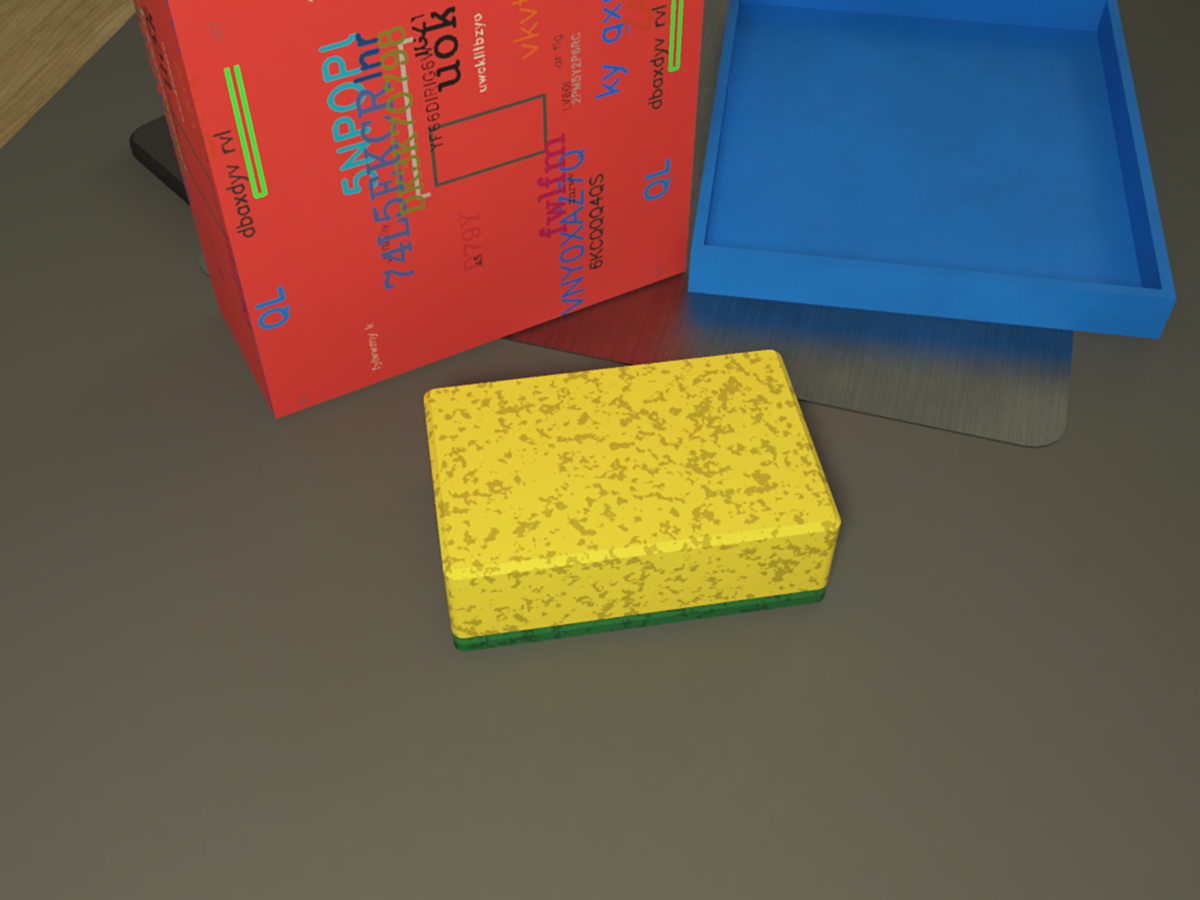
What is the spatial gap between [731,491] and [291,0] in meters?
0.175

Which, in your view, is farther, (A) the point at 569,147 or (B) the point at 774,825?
(A) the point at 569,147

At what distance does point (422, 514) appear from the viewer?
1.390 ft

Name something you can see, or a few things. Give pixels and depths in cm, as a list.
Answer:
- sponge (626, 499): 37.9 cm

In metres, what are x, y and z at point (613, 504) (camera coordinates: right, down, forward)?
(0.004, 0.015, 0.378)

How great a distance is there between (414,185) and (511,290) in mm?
62

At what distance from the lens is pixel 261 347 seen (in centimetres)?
42.4

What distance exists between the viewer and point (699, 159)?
1.781 ft

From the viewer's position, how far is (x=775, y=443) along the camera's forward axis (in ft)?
1.289

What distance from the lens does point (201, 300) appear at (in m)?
0.488

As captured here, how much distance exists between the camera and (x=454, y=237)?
0.432m

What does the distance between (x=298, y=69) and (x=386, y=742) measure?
0.602ft

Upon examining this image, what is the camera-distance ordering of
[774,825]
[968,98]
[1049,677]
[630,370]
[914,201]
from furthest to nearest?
1. [968,98]
2. [914,201]
3. [630,370]
4. [1049,677]
5. [774,825]

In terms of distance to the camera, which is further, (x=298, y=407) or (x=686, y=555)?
(x=298, y=407)

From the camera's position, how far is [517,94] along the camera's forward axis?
0.405 meters

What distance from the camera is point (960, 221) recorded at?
51.3 centimetres

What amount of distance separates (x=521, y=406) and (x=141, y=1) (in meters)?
0.155

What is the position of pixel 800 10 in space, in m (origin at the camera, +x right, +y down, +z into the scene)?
(0.090, -0.198, 0.611)
